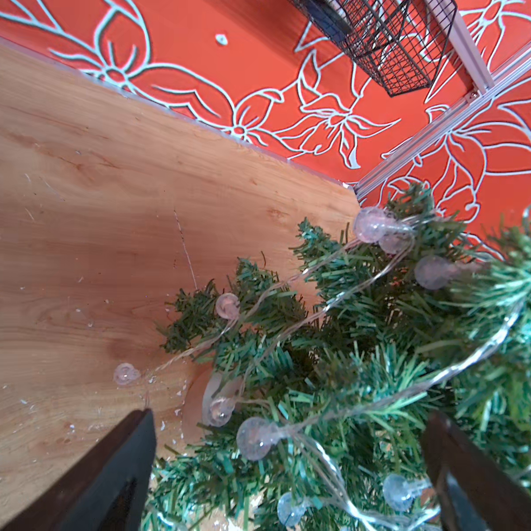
**Question:** If pixel size alone were used to judge real size, would that method underestimate or overestimate the tree seen at <397, 330> relative to the bulb seen at <125, 373>?
**Answer:** overestimate

**Question:** As a shutter curtain closes across the frame starting from the left, which is hidden last, the tree seen at <397, 330> or the bulb seen at <125, 373>?
**Answer:** the tree

**Question:** To set a sponge in the opposite half of the image from the bulb seen at <125, 373>, should the robot put it in the left or right half?
**Answer:** right

**Question:** If the true camera distance of the bulb seen at <125, 373> were mistakenly recorded as the distance of the tree seen at <397, 330>, would the recorded value for the tree seen at <397, 330> be too high or too low?
**Answer:** too high

**Question:** From the wrist camera's view, on which side of the gripper, left or right, could another object sit without sharing the tree seen at <397, 330>'s side?
**Answer:** left

